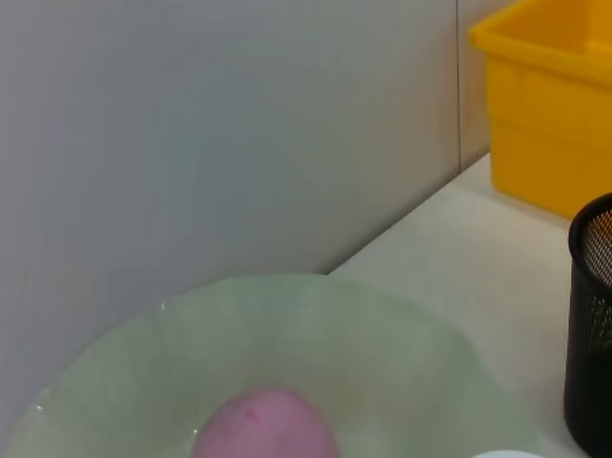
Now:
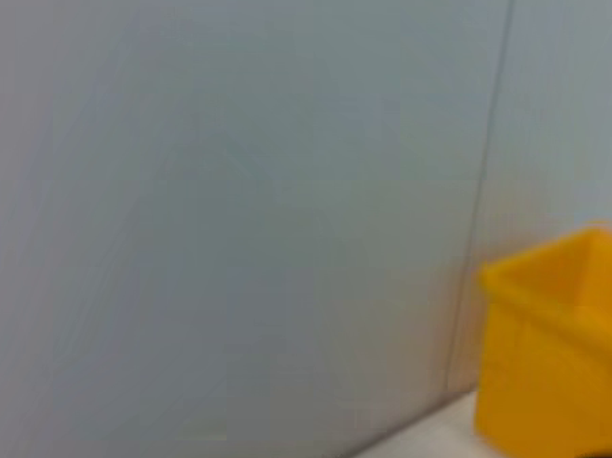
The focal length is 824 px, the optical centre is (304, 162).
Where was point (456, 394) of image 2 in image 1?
[472, 160]
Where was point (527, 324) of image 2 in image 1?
[527, 74]
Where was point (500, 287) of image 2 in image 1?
[493, 42]
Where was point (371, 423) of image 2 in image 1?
[386, 206]
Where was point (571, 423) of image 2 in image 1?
[588, 165]
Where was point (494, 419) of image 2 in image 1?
[511, 177]
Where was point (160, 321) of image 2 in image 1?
[128, 153]
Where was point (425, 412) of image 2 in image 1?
[442, 184]
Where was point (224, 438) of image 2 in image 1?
[233, 251]
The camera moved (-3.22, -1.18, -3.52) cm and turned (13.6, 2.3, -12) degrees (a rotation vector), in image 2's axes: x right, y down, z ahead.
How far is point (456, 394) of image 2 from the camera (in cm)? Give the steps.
In image 1: (472, 160)
Lens distortion: small
With the camera's turn undone = (472, 160) rotated by (-13.6, -2.3, 12) degrees = (419, 390)
Disparity in x = 419 - 456 = -37 px
Pixels from centre = 419 - 304 = 115 px
Depth = (focal length * move right - pixels from centre * move ahead) / disparity = (824 * (-3.22) - 115 * (-3.52)) / (-37) = (-2653.28 - (-404.8)) / (-37) = -2248.48 / (-37) = 60.8 cm
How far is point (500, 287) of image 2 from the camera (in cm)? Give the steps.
In image 1: (493, 42)
Lens distortion: small
With the camera's turn undone = (493, 42) rotated by (-13.6, -2.3, 12) degrees = (459, 276)
Disparity in x = 459 - 500 = -41 px
Pixels from centre = 459 - 304 = 155 px
Depth = (focal length * move right - pixels from centre * move ahead) / disparity = (824 * (-3.22) - 155 * (-3.52)) / (-41) = (-2653.28 - (-545.6)) / (-41) = -2107.68 / (-41) = 51.4 cm
